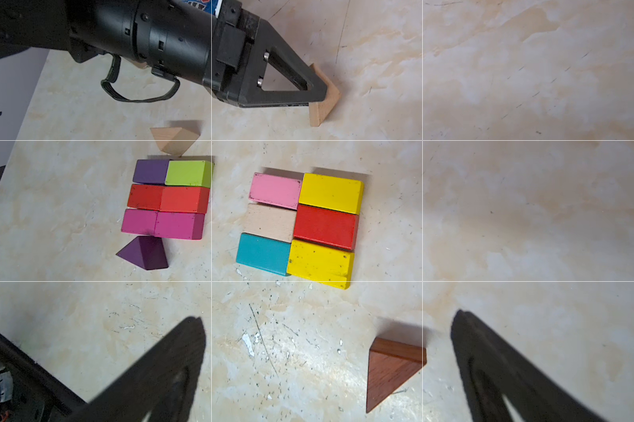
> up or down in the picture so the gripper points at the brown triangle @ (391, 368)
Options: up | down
down
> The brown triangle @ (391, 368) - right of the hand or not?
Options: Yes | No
Yes
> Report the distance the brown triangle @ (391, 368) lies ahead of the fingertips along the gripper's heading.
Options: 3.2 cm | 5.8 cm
5.8 cm
